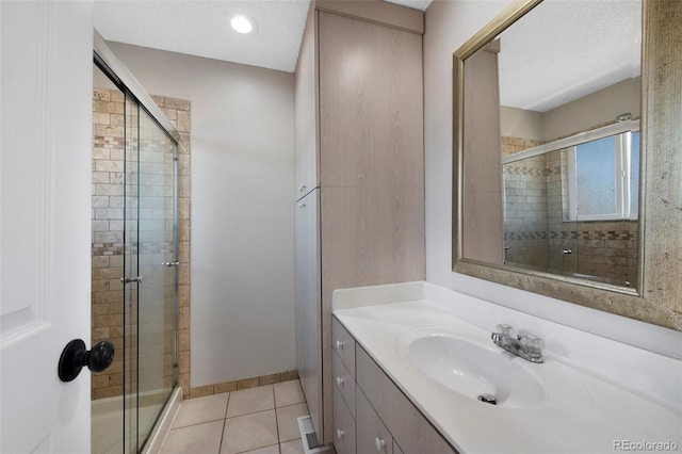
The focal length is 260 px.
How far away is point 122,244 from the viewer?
1.29 metres

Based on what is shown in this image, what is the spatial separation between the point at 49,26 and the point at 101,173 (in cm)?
99

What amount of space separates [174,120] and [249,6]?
916mm

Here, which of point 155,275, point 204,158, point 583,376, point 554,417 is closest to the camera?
point 554,417

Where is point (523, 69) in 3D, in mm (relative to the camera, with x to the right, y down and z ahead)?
(685, -589, 983)

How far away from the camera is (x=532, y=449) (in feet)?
1.63

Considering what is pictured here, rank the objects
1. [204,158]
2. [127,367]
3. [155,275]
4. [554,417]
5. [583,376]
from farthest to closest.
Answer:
[204,158] → [155,275] → [127,367] → [583,376] → [554,417]

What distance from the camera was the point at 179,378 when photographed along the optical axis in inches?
72.9

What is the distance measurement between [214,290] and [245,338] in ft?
1.42

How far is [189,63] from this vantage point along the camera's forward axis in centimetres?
189

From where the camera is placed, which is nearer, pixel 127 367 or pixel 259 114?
pixel 127 367

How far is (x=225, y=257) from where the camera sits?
1.94m

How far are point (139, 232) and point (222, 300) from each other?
74 centimetres

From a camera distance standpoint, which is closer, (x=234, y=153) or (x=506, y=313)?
(x=506, y=313)

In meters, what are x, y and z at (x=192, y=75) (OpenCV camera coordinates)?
(-1.08, -1.10, 1.90)

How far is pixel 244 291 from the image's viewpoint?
1.97 m

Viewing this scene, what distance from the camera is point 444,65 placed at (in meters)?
1.33

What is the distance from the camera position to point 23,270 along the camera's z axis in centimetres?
39

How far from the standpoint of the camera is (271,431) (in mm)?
1573

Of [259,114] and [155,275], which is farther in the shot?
[259,114]

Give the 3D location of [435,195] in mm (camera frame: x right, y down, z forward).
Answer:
(501, -167, 1394)

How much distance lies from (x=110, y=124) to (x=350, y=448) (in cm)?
183

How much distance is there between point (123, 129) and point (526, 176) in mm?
1834
